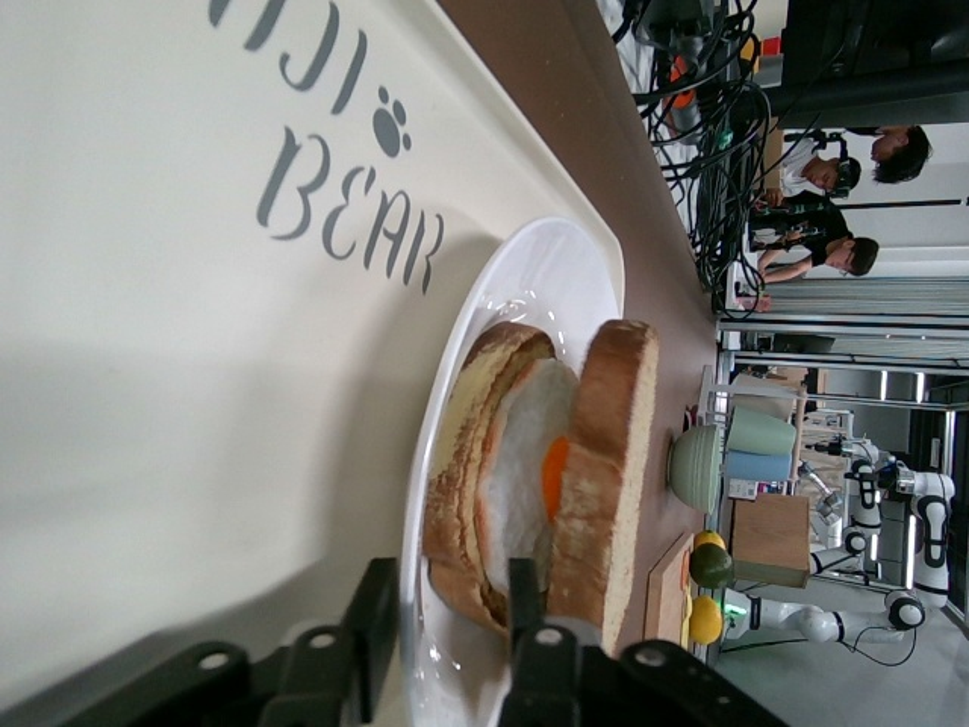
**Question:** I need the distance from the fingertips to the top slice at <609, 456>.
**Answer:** 6 centimeters

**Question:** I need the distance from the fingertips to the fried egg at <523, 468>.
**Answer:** 5 centimeters

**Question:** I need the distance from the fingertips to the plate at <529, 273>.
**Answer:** 12 centimeters

